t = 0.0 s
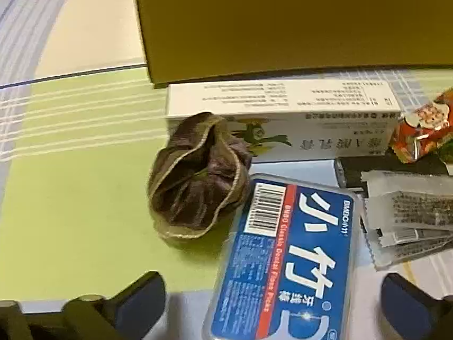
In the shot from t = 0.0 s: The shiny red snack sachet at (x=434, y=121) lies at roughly 225 millimeters from the camera.
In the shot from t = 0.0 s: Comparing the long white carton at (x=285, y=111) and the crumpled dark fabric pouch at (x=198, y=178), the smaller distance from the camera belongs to the crumpled dark fabric pouch.
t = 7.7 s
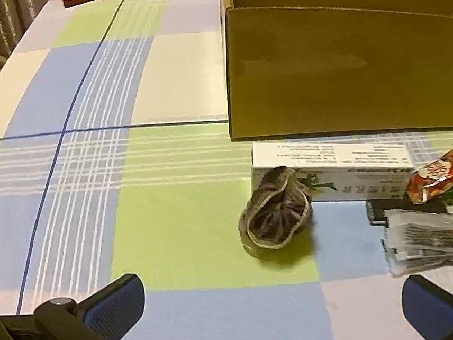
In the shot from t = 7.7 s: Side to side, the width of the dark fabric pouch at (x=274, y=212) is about 40 millimeters.
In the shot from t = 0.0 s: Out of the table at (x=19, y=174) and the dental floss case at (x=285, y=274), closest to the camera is the dental floss case.
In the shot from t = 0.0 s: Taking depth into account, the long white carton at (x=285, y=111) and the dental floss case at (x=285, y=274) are 86 millimeters apart.
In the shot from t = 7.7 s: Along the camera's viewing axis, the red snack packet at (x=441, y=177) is 310 millimeters out.
